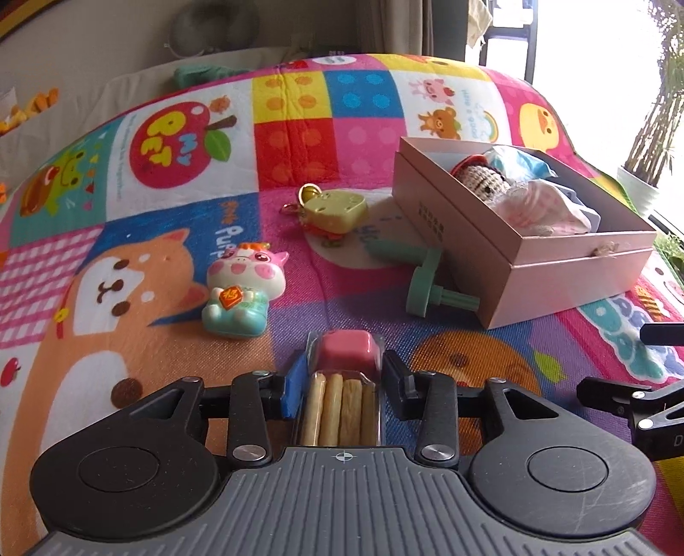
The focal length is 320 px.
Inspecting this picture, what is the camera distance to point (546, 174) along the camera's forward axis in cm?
28.1

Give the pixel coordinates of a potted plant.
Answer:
[646,171]

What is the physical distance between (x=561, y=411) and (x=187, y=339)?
0.20 meters

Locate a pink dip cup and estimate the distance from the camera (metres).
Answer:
(348, 349), 0.136 metres

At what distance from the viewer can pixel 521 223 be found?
168mm

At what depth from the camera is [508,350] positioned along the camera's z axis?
17.8 centimetres

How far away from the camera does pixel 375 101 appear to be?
383 millimetres

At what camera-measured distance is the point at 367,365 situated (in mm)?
131

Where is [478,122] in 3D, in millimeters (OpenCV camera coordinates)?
(210, -248, 421)

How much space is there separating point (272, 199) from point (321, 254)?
0.12 metres

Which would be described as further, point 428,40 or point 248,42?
point 248,42

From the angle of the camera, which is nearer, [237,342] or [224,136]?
[237,342]

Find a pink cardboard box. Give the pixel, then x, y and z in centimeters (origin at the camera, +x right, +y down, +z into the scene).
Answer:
[556,273], at (13.5, -0.6, 17.0)

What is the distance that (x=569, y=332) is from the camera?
187 mm

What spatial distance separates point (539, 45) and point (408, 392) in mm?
3054

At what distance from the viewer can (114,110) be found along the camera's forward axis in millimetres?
732

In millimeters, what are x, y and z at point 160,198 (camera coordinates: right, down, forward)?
(-218, -100, 329)

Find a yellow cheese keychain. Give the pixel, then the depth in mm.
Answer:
[334,209], 254 mm

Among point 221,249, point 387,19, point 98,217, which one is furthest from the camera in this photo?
point 387,19

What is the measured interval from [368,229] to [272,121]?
20.1 centimetres

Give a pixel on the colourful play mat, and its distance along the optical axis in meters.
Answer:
(299, 128), 0.362 meters

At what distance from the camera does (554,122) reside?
1.521 ft

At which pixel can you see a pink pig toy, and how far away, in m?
(244, 291), 0.175 m
